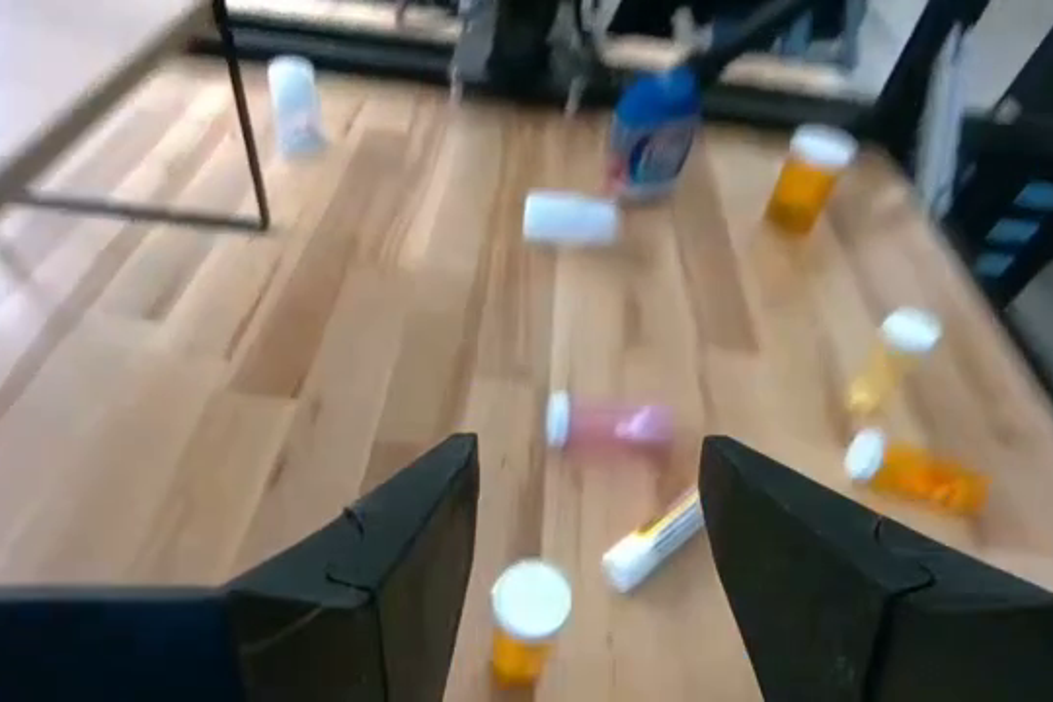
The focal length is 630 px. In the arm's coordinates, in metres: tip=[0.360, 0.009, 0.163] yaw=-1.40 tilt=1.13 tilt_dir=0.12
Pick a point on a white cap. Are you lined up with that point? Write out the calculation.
White cap: pixel (529, 623)
Where the gripper would land if it went straight down: below the image
Gap right in the image: about -0.003 m
Gap up in the image: about 0.020 m
Image right, in the arm's axes = (cos(yaw), sin(yaw)) = (cos(-1.40), sin(-1.40)) = (0.170, -0.985)
Image up, in the arm's axes = (-sin(yaw), cos(yaw)) = (0.985, 0.170)
Move = gap right * image right + gap up * image up = -0.003 * (0.170, -0.985) + 0.020 * (0.985, 0.170) = (0.019, 0.006) m
New position = tip + move = (0.360, 0.009) + (0.019, 0.006) = (0.379, 0.015) m
Length of the move = sqrt(0.019^2 + 0.006^2) = 0.01992 m
Lined up (within 0.02 m)? 0.01992 < 0.02, so yes
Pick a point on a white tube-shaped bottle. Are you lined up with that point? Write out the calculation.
White tube-shaped bottle: pixel (654, 543)
Where the gripper would land if it went straight down: below the image
Gap right in the image: about 0.055 m
Gap up in the image: about 0.075 m
Image right, in the arm's axes = (cos(yaw), sin(yaw)) = (cos(-1.40), sin(-1.40)) = (0.170, -0.985)
Image up, in the arm's axes = (-sin(yaw), cos(yaw)) = (0.985, 0.170)
Move = gap right * image right + gap up * image up = 0.055 * (0.170, -0.985) + 0.075 * (0.985, 0.170) = (0.083, -0.041) m
New position = tip + move = (0.360, 0.009) + (0.083, -0.041) = (0.443, -0.032) m
Length of the move = sqrt(0.083^2 + (-0.041)^2) = 0.093 m
Lined up (within 0.02 m)? 0.093 >= 0.02, so no
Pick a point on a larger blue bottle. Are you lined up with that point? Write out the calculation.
Larger blue bottle: pixel (658, 143)
Where the gripper would land if it went straight down: below the image
Gap right in the image: about 0.084 m
Gap up in the image: about 0.367 m
Image right, in the arm's axes = (cos(yaw), sin(yaw)) = (cos(-1.40), sin(-1.40)) = (0.170, -0.985)
Image up, in the arm's axes = (-sin(yaw), cos(yaw)) = (0.985, 0.170)
Move = gap right * image right + gap up * image up = 0.084 * (0.170, -0.985) + 0.367 * (0.985, 0.170) = (0.376, -0.020) m
New position = tip + move = (0.360, 0.009) + (0.376, -0.020) = (0.736, -0.011) m
Length of the move = sqrt(0.376^2 + (-0.020)^2) = 0.377 m
Lined up (within 0.02 m)? 0.377 >= 0.02, so no
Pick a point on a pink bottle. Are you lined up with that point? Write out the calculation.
Pink bottle: pixel (611, 424)
Where the gripper would land if it went straight down: below the image
Gap right in the image: about 0.043 m
Gap up in the image: about 0.152 m
Image right, in the arm's axes = (cos(yaw), sin(yaw)) = (cos(-1.40), sin(-1.40)) = (0.170, -0.985)
Image up, in the arm's axes = (-sin(yaw), cos(yaw)) = (0.985, 0.170)
Move = gap right * image right + gap up * image up = 0.043 * (0.170, -0.985) + 0.152 * (0.985, 0.170) = (0.157, -0.017) m
New position = tip + move = (0.360, 0.009) + (0.157, -0.017) = (0.517, -0.008) m
Length of the move = sqrt(0.157^2 + (-0.017)^2) = 0.158 m
Lined up (within 0.02 m)? 0.158 >= 0.02, so no
